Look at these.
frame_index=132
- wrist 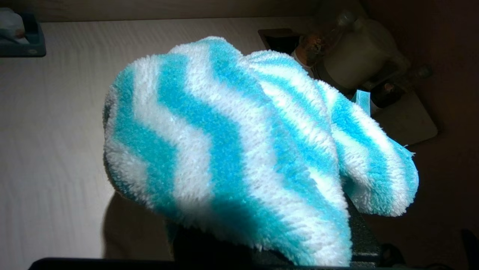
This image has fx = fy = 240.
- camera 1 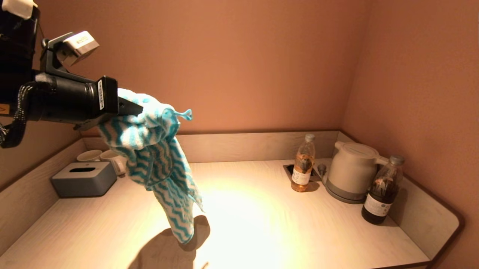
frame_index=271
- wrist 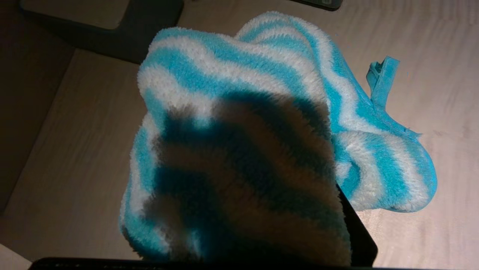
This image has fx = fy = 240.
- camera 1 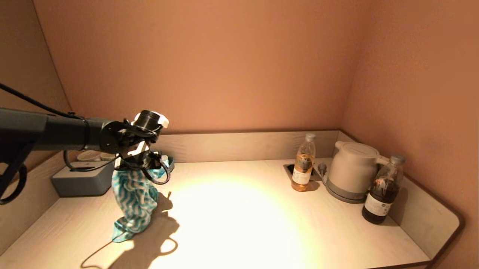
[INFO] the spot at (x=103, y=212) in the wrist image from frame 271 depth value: 12.8 inches.
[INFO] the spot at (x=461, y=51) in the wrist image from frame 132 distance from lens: 22.0 inches.
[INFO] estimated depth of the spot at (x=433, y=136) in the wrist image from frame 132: 25.2 inches.
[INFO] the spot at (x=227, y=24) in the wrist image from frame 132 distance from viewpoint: 26.2 inches.
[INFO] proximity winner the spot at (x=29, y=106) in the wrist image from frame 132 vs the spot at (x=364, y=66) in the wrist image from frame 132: The spot at (x=29, y=106) in the wrist image from frame 132.
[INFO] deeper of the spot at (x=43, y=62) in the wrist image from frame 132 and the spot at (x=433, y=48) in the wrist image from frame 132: The spot at (x=433, y=48) in the wrist image from frame 132.
